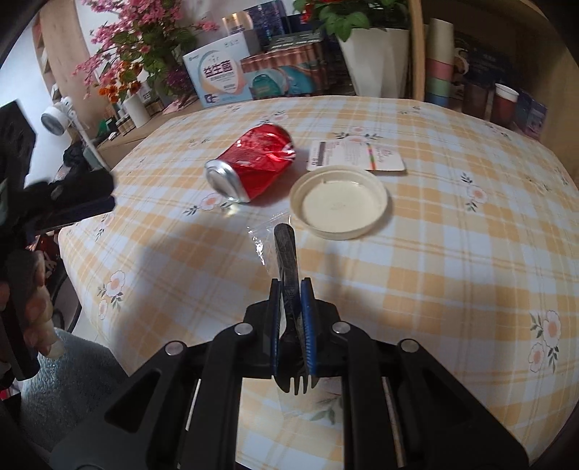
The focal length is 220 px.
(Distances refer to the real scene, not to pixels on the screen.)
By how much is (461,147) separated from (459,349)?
0.29 m

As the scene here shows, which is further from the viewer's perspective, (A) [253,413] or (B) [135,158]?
(B) [135,158]

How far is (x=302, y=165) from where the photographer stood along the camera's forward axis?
0.27 metres

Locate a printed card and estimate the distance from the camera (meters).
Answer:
(356,156), 0.241 meters

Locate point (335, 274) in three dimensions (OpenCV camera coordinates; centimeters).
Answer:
(3.6, 3.3, 17.2)

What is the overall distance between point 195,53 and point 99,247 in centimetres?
67.4

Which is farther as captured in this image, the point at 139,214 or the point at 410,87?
the point at 410,87

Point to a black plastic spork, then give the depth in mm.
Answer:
[285, 260], 124 mm

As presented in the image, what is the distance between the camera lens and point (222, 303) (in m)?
0.17

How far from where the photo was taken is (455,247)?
0.523 feet

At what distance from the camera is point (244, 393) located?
125mm

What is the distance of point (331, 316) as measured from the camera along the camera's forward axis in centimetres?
8.6

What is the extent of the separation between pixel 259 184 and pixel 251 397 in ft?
0.61

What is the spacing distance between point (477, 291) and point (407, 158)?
7.18 inches

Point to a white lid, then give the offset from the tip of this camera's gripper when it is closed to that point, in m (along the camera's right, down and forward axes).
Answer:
(339, 202), offset (0.048, -0.066, 0.089)

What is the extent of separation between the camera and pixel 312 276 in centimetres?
17.5

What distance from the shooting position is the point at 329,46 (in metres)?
0.46

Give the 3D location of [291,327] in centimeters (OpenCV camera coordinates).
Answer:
(0.1, 5.0, 10.9)

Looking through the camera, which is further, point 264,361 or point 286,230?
point 286,230

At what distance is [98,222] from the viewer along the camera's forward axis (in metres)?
0.32

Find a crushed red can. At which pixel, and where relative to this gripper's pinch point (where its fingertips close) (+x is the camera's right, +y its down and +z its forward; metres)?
(253, 166), offset (-0.038, -0.103, 0.087)
